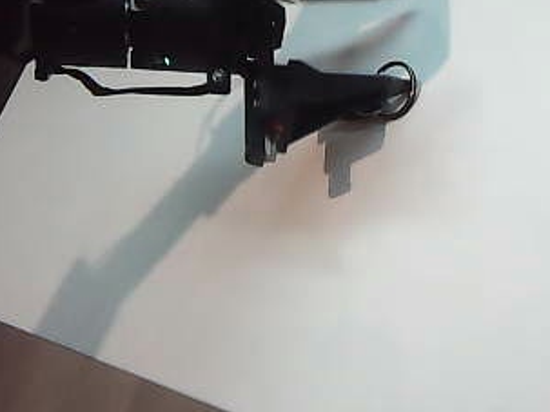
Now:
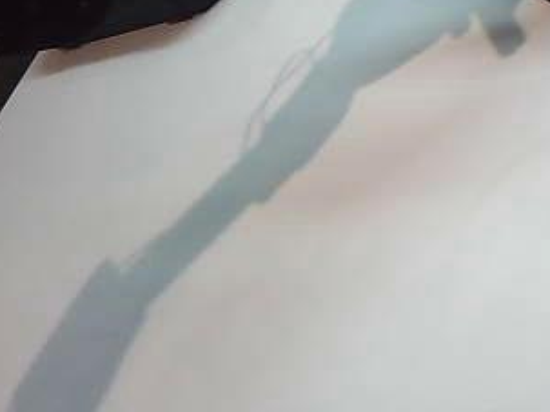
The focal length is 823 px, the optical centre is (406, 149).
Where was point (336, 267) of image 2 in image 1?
[375, 167]
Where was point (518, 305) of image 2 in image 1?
out of view
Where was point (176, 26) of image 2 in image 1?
out of view
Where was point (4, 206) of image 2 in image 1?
[52, 126]
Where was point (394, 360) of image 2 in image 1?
[436, 255]
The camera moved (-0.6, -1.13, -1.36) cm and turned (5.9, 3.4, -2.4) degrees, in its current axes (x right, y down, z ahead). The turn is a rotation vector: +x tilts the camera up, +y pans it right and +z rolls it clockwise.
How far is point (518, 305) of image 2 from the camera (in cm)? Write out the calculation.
In image 1: out of view, so can't triangulate
Depth: about 38.8 cm
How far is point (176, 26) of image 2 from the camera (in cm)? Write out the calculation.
In image 1: out of view, so can't triangulate
Depth: about 83.5 cm
